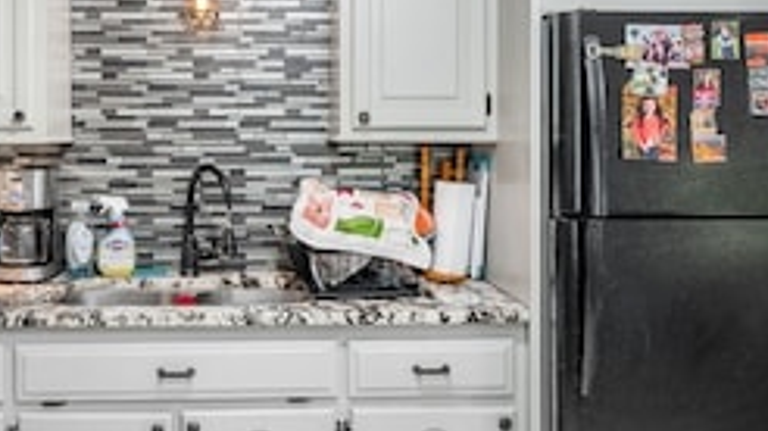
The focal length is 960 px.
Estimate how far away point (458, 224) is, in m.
2.787
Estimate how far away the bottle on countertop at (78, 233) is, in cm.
289.5
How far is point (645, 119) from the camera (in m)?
2.254
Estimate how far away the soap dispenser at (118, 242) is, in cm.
287.3
